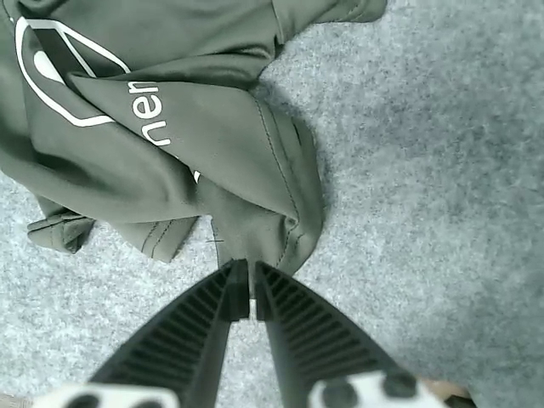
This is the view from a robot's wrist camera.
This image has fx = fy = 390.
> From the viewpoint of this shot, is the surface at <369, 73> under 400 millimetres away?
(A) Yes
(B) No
A
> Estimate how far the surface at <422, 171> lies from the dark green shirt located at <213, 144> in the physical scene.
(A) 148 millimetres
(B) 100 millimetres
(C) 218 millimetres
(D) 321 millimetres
B
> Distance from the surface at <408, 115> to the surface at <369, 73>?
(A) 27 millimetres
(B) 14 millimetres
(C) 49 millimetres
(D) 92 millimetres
A
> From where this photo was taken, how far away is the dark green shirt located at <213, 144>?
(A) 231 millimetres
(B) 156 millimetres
B
